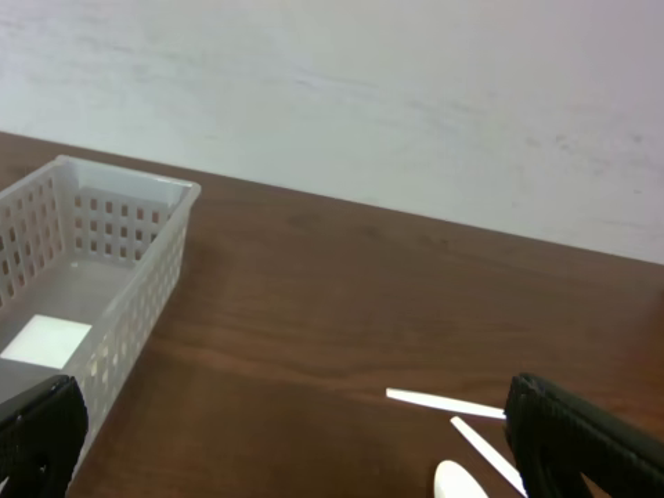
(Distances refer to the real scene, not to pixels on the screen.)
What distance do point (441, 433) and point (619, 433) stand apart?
0.886 ft

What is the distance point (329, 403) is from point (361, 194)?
1.195 feet

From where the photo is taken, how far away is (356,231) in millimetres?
556

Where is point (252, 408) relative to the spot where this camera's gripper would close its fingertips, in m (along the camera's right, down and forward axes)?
(-0.043, 0.072, 0.201)

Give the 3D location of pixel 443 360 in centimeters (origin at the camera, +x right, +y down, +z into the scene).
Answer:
(9.2, 9.3, 38.8)

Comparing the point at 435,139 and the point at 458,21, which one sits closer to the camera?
the point at 458,21

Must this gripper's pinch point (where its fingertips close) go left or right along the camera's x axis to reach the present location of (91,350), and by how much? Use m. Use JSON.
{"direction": "left", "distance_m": 0.108}

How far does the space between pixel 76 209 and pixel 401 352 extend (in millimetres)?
297

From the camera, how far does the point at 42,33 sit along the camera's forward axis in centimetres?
51.1

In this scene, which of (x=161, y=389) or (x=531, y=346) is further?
(x=531, y=346)

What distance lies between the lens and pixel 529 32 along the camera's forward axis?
0.530 meters

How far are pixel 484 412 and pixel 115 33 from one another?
56.0 cm

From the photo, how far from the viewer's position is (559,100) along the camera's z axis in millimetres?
570

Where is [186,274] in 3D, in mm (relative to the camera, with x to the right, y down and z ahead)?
(-134, 23, 400)

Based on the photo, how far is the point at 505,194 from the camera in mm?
632

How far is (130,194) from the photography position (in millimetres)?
349

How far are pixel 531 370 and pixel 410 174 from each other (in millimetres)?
300

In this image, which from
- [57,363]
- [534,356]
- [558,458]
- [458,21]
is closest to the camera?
[558,458]

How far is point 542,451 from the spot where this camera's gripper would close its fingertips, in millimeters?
49

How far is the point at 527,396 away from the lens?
0.092m

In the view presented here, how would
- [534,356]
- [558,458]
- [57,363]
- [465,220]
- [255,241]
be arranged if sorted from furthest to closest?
[465,220] > [255,241] > [534,356] > [57,363] > [558,458]

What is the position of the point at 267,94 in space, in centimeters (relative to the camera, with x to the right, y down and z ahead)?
(-8.1, -19.3, 55.5)

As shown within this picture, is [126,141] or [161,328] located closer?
[161,328]

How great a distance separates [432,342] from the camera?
40.4cm

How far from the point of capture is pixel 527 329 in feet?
1.511

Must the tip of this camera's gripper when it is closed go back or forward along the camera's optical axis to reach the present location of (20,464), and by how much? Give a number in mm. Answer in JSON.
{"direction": "back", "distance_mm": 24}

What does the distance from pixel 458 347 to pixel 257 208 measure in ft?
0.931
